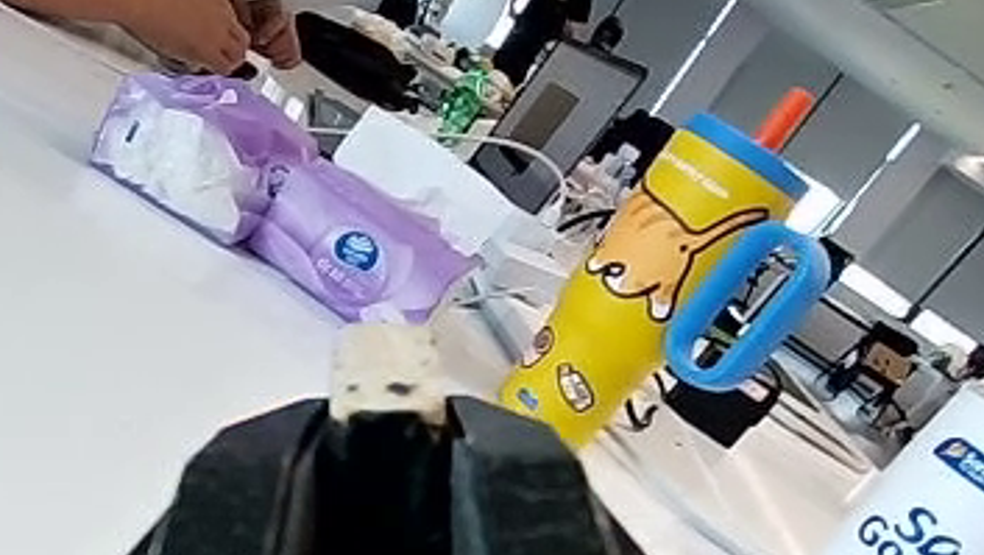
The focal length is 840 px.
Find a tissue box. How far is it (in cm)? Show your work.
Pixel: (196, 143)
Edges: (119, 93), (272, 189)
Apparent size = √((272 - 119)² + (189 - 93)²) = 181 px
Real size ≈ 9.7 cm
Depth = focal length · real size / apparent size = 840 · 9.7 / 181 = 45.0 cm
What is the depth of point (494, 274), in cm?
67.4
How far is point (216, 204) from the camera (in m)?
0.479
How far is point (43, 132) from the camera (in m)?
0.481
